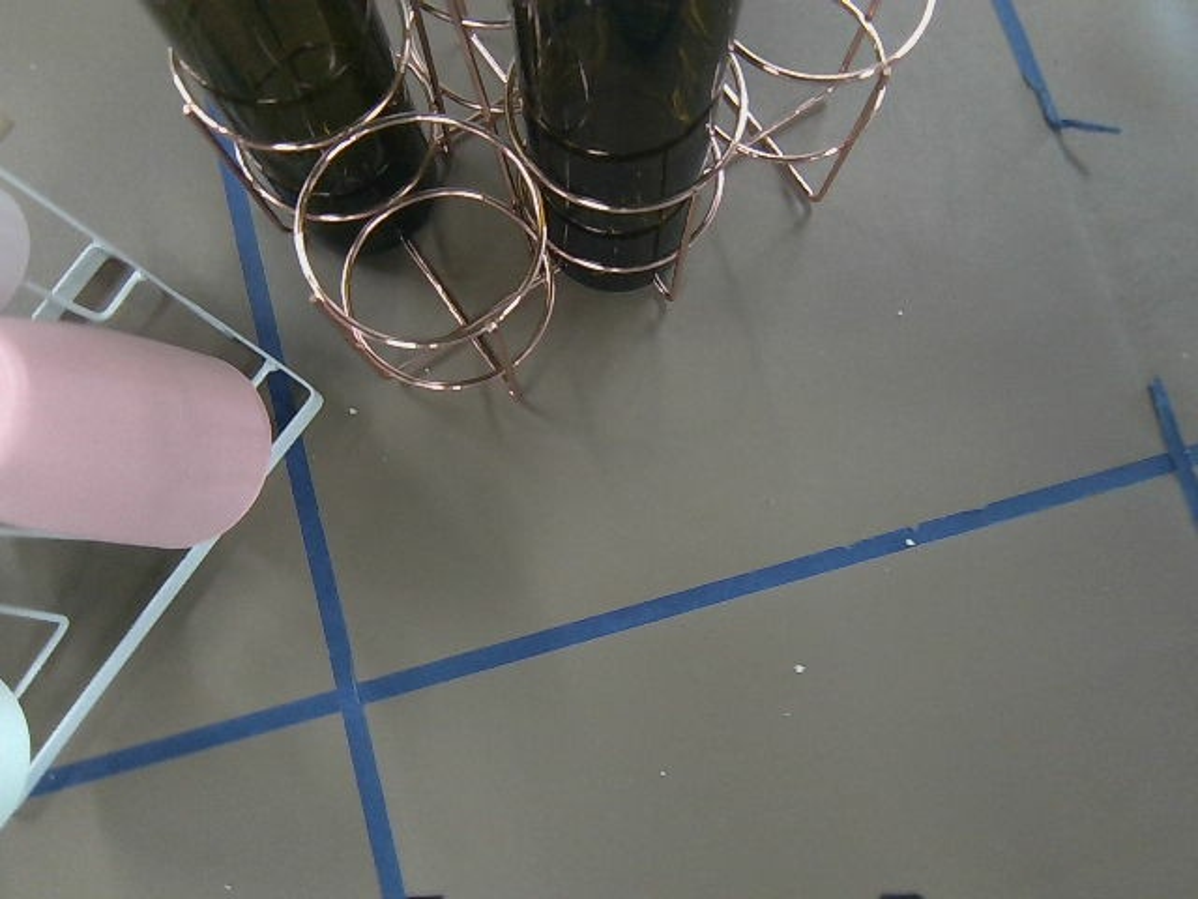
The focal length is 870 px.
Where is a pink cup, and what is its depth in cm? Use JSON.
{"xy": [135, 439], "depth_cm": 27.4}
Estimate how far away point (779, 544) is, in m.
0.398
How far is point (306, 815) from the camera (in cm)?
37.5
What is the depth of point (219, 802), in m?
0.375
